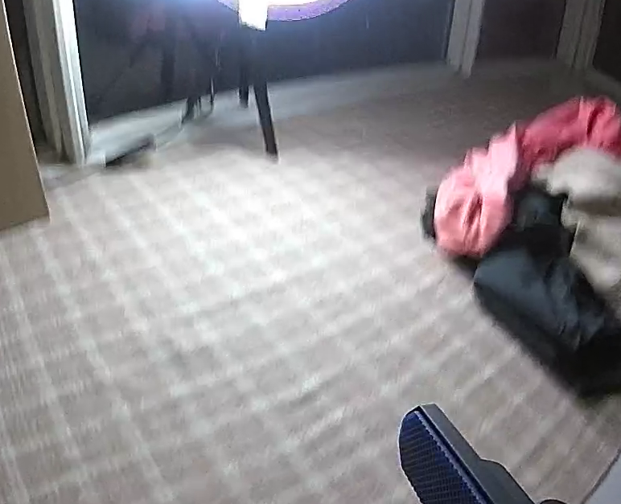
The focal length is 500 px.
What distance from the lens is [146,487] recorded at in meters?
0.286

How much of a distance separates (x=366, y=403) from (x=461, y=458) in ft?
0.959

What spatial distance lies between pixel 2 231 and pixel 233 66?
0.409m

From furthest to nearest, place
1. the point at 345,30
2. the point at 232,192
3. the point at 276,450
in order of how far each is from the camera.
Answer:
the point at 345,30, the point at 232,192, the point at 276,450

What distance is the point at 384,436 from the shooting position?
345mm

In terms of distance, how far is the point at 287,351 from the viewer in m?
0.395

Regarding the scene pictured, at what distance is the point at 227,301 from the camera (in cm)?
42.7

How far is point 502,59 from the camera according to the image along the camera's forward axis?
114.5cm

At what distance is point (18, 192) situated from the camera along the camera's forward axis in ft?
1.449

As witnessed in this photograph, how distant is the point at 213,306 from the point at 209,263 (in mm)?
58

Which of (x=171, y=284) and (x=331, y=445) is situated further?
(x=171, y=284)

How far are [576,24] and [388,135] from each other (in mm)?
1023

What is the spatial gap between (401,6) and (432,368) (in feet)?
2.335

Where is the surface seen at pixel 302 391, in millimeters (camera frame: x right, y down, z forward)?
(-4, 105, 366)

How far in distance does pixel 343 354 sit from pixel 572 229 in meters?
0.303

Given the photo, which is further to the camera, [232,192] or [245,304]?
[232,192]

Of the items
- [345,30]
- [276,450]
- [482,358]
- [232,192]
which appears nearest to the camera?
[276,450]

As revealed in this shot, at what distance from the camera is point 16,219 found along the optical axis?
452 millimetres

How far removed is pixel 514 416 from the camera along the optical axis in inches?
14.64

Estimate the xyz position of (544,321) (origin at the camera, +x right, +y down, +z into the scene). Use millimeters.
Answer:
(212, 59, 406)

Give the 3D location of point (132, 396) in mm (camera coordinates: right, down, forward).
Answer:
(-128, 108, 337)

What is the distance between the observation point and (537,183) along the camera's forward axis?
1.743 ft

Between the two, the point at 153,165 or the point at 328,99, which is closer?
the point at 153,165
